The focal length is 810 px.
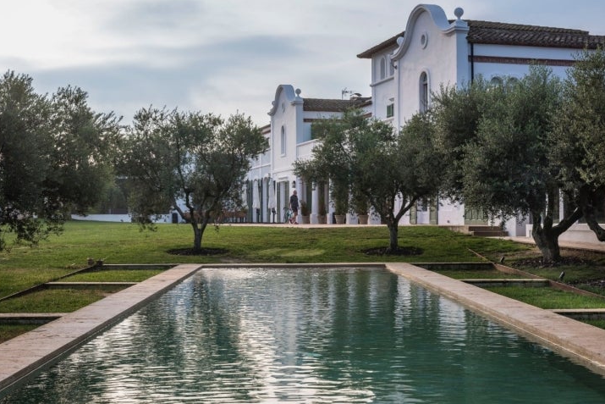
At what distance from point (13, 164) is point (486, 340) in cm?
860

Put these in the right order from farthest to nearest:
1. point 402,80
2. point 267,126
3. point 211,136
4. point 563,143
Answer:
point 267,126, point 402,80, point 211,136, point 563,143

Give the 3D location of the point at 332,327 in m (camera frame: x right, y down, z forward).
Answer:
(0.43, 1.75, 11.36)

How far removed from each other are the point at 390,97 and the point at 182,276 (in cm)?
2231

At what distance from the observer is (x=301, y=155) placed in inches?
1877

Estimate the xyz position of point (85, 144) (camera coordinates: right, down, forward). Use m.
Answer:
(-5.10, -1.35, 19.15)

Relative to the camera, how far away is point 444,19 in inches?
1271

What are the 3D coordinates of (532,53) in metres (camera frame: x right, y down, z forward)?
(8.77, -5.64, 31.00)

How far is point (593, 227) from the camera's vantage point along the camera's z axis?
1882 centimetres

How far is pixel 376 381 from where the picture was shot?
806 cm

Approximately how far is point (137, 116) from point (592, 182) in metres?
13.8

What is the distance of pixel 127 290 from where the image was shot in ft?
50.2

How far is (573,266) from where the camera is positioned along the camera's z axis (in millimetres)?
19879

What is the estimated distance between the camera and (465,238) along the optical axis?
88.6ft

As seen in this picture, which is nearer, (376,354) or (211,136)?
(376,354)

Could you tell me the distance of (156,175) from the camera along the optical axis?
25.1m

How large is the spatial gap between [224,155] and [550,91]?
10.6 m

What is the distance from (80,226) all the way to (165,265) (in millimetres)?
22121

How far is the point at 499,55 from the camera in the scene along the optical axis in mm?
30767

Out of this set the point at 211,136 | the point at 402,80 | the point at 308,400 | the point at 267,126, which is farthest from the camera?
the point at 267,126

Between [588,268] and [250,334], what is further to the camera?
[588,268]

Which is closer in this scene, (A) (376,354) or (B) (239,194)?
(A) (376,354)

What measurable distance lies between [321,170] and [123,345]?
16477mm
